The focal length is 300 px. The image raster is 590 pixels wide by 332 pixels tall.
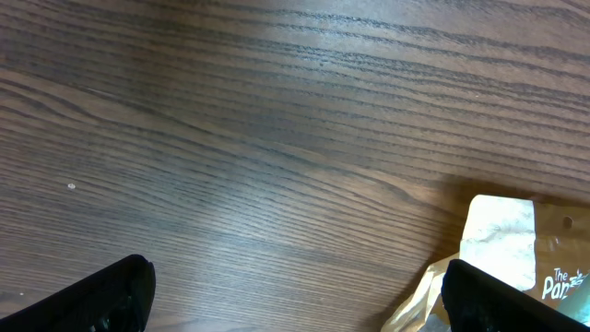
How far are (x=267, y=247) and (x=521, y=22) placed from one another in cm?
20.2

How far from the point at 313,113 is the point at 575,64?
155mm

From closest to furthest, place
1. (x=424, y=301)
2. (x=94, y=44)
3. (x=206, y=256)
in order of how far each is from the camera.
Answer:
(x=94, y=44)
(x=206, y=256)
(x=424, y=301)

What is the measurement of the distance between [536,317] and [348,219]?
14.8 centimetres

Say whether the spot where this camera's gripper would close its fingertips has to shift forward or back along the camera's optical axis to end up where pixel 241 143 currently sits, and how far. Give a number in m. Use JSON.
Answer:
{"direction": "forward", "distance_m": 0.081}

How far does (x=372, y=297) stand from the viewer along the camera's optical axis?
24.7 centimetres

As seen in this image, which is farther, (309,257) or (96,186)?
(309,257)

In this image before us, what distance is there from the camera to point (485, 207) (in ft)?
0.582

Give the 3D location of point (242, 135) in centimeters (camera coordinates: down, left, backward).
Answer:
(-1.8, 3.1, -17.4)

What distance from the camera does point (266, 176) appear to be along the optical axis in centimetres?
18.7

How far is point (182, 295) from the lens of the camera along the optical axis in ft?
0.742

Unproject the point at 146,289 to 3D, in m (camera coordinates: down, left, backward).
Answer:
(0.039, 0.048, -0.095)

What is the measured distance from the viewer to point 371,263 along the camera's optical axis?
229 millimetres

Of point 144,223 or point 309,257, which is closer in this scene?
point 144,223

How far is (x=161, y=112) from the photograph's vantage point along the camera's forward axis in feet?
0.536

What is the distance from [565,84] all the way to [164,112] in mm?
235

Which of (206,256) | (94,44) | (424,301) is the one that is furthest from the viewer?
(424,301)

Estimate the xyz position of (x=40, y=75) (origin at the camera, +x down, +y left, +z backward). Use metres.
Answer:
(-0.046, 0.129, -0.149)

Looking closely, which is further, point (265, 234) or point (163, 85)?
point (265, 234)

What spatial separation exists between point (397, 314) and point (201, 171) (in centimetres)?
19.4

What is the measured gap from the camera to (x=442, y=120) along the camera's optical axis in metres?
0.181

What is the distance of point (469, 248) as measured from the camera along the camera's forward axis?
18.0cm

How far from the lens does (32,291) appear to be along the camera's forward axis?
211mm

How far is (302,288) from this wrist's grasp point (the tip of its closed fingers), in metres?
0.152

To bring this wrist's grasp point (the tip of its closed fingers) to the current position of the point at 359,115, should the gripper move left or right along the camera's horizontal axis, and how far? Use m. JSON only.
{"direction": "right", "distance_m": 0.038}

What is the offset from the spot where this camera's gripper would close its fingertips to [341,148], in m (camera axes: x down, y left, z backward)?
(-0.045, -0.029, -0.088)

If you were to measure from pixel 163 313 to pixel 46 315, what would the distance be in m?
0.200
